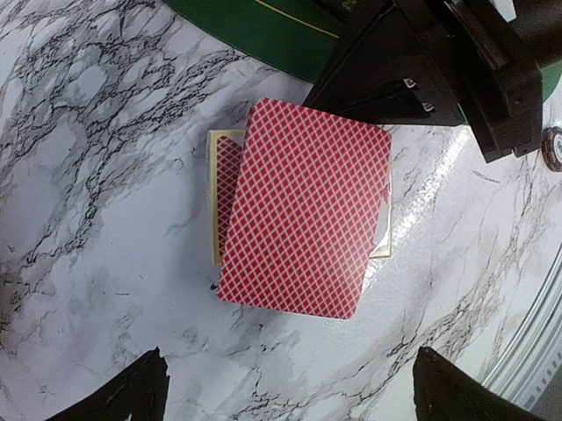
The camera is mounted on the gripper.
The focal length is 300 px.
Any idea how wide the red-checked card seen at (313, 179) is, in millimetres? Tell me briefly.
Maybe 62 mm.
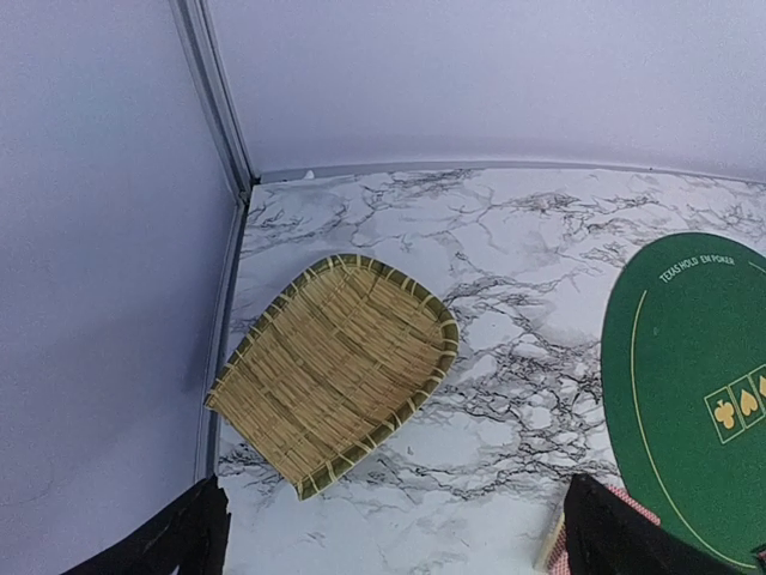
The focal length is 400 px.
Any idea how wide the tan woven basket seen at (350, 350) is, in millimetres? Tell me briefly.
Maybe 206 mm.
